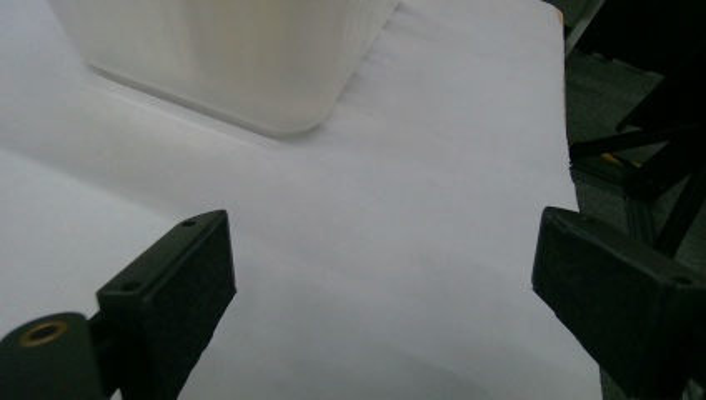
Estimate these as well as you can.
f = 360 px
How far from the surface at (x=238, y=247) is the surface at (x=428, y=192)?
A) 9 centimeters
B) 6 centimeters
A
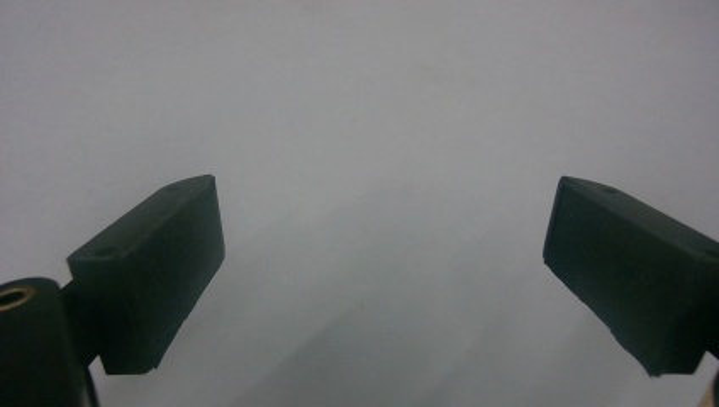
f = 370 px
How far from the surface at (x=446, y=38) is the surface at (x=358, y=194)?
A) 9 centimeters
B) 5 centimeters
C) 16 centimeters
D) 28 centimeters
C
